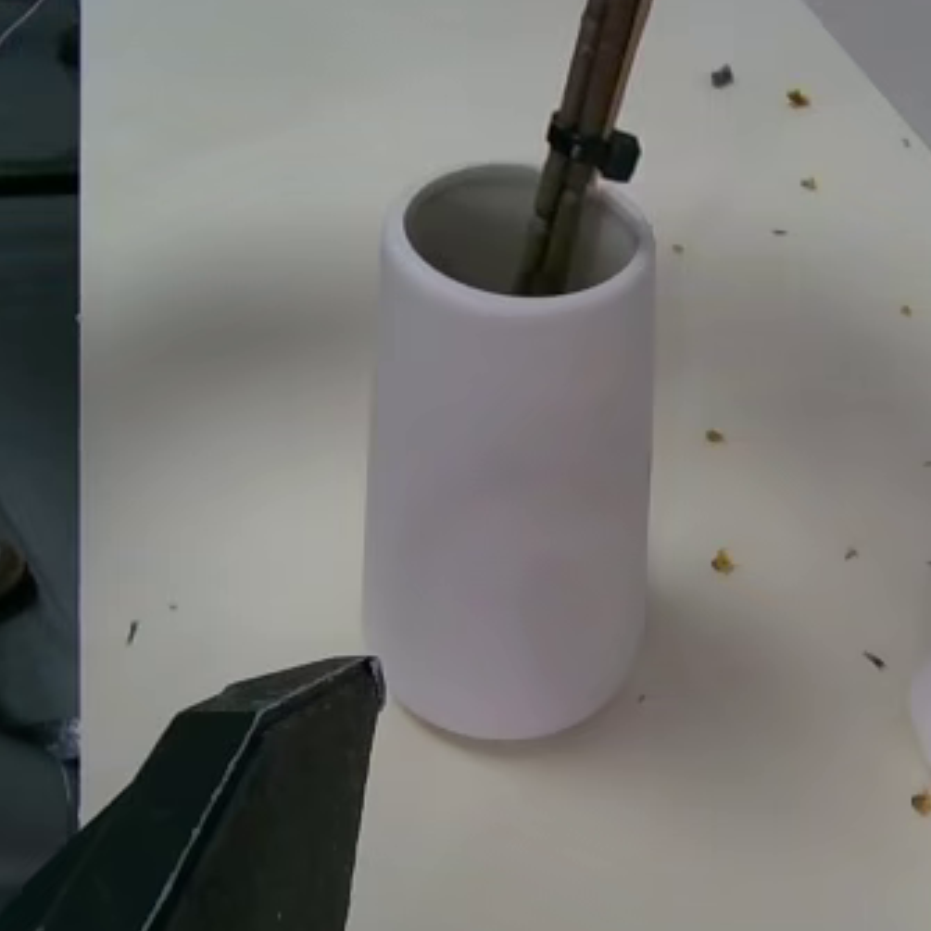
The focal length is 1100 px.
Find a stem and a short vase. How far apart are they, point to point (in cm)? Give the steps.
Stem: pixel (593, 84), depth ≈ 20.3 cm
Short vase: pixel (512, 473), depth ≈ 23.5 cm
Gap in the image plane ≈ 7.2 cm
Depth gap = 23.5 - 20.3 = 3.2 cm
Distance = √(gap in the image plane² + depth gap²) = √(7.2² + 3.2²) = 7.9 cm
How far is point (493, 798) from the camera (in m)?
0.298
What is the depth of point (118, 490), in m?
0.347
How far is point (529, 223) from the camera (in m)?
0.237
